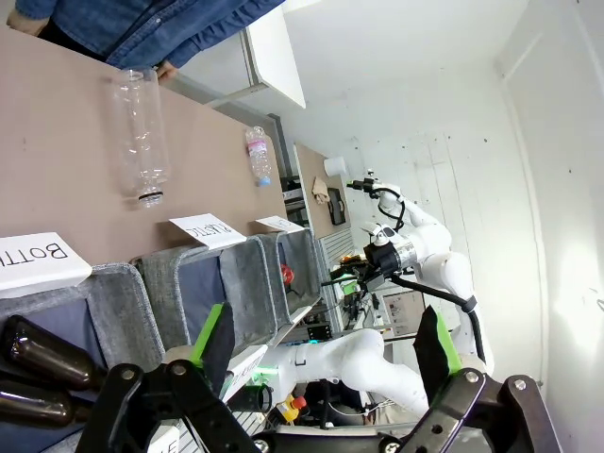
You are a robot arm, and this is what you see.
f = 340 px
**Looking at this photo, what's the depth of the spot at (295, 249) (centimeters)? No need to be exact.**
Roughly 105 centimeters

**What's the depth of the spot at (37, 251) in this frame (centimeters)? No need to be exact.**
Roughly 30 centimeters

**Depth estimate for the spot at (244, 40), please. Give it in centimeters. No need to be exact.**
Roughly 116 centimeters

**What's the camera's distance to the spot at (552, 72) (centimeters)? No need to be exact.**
Roughly 178 centimeters

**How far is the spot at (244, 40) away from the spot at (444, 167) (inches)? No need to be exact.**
Roughly 86 inches

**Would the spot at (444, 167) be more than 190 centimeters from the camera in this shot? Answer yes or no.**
Yes

